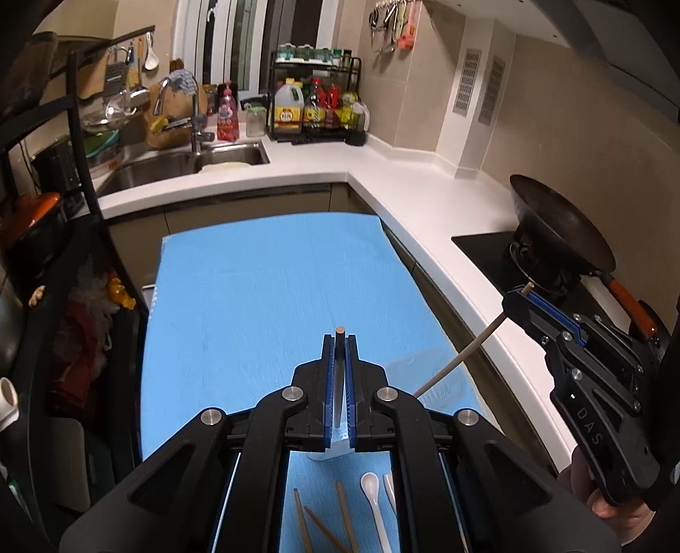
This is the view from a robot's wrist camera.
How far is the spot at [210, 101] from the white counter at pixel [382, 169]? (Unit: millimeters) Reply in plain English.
Straight-line distance, the spot at [210, 101] to the white counter at pixel [382, 169]: 835 millimetres.

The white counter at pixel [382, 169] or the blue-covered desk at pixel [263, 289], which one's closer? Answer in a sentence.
Of the blue-covered desk at pixel [263, 289] and the white counter at pixel [382, 169], the one in front from the camera's view is the blue-covered desk.

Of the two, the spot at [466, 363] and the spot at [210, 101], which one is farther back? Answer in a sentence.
Given the spot at [466, 363] and the spot at [210, 101], the farther one from the lens is the spot at [210, 101].

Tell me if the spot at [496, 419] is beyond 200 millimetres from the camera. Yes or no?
yes

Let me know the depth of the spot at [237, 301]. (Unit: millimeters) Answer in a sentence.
The image puts the spot at [237, 301] at a depth of 430 millimetres.

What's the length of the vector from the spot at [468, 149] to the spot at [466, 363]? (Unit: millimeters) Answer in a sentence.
distance from the spot at [468, 149] to the spot at [466, 363] is roughly 816 millimetres

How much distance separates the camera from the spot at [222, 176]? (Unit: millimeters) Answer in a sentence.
The z-distance from the camera to the spot at [222, 176] is 687 millimetres.

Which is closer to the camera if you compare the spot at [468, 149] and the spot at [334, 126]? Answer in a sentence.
Measured from the camera, the closer of the spot at [468, 149] and the spot at [334, 126] is the spot at [468, 149].

